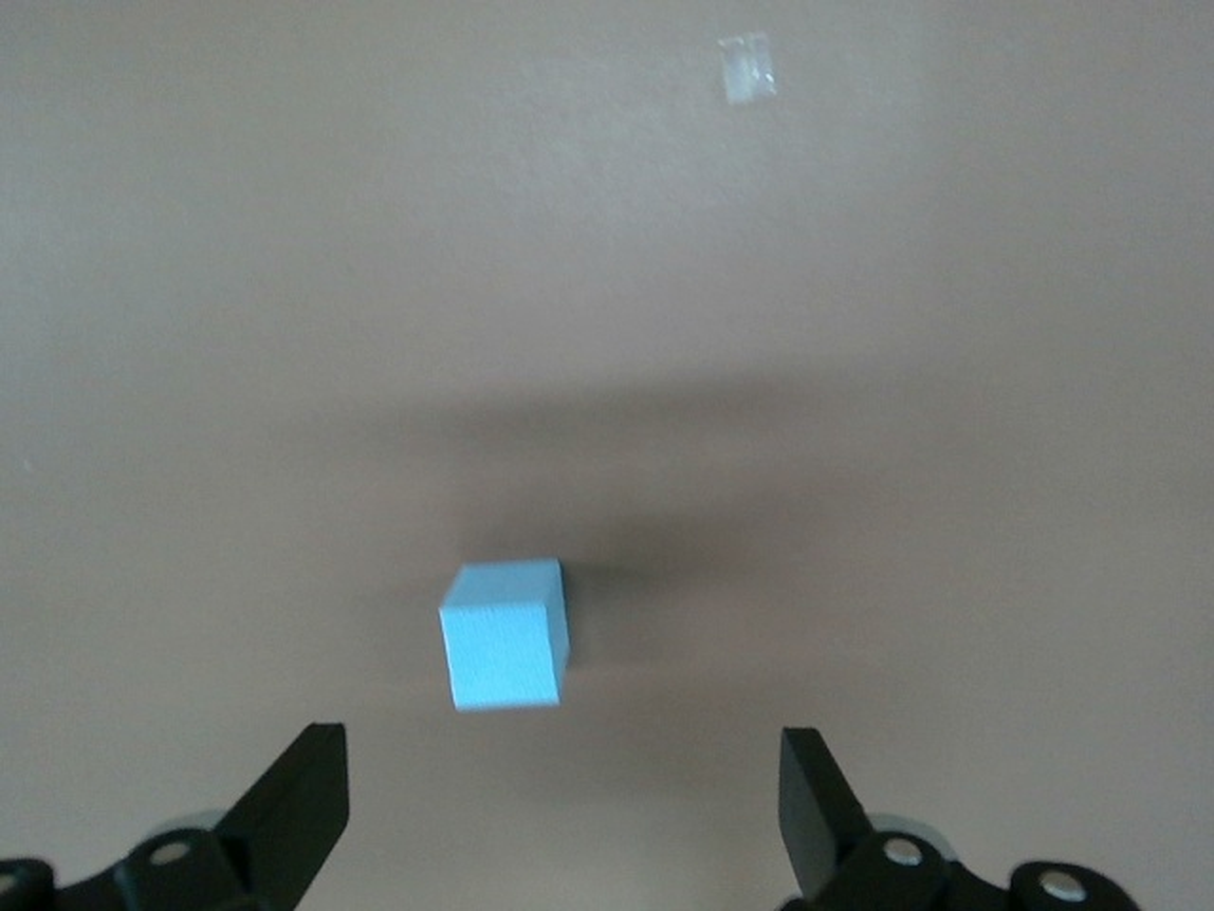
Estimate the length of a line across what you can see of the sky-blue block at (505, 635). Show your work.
True span ≈ 8.3 cm
Opposite edges: (500, 562), (510, 706)
Span in pixels = √((510 - 500)² + (706 - 562)²) = 144 px
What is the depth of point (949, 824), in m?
0.486
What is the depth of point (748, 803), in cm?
48.8
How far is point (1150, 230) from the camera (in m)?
0.378
